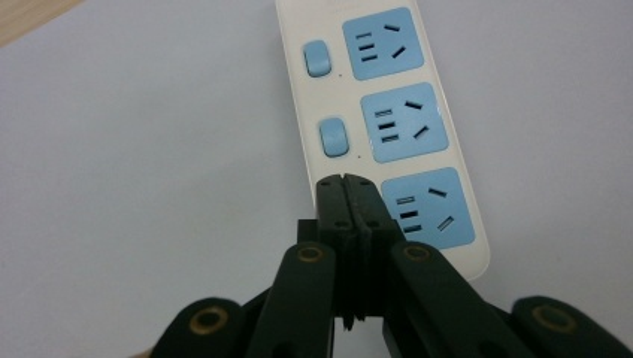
please estimate depth for the strip @ 396,127
Reply in plain English.
The camera is 150 millimetres from the strip @ 396,127.
Report the depth value at the surface at 151,343. Reply in plain English.
174 millimetres from the camera.
More than 80 millimetres between the camera and the surface at 188,279?
Yes.
What distance is the surface at 256,139 from the camera at? Reply in plain English.
Looks like 190 millimetres.
How far is the surface at 457,97 from me, looking through this camera? Reply in plain English.
Around 181 millimetres.
Need depth of the surface at 47,318 from the camera. Reply in plain English.
The camera is 184 millimetres from the surface at 47,318.
